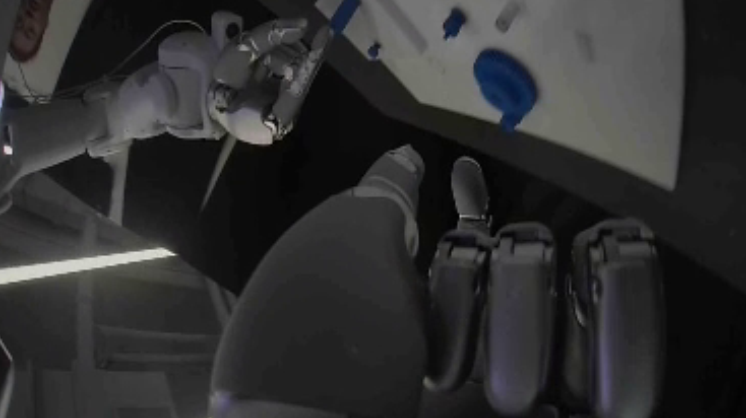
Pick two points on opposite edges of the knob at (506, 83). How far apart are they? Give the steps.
Physical size ≈ 6.1 cm
Opposite edges: (483, 50), (527, 114)
Size in pixels = √((527 - 483)² + (114 - 50)²) = 78 px
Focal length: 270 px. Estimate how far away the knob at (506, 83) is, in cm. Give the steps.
Distance from the camera = focal length · physical size / size in pixels = 270 · 6.1 / 78 = 21.1 cm
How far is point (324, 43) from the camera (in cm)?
24.1
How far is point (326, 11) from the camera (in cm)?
31.7
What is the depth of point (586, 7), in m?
0.114
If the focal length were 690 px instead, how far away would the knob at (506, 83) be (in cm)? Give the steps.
Distance from the camera = focal length · physical size / size in pixels = 690 · 6.1 / 78 = 54.0 cm
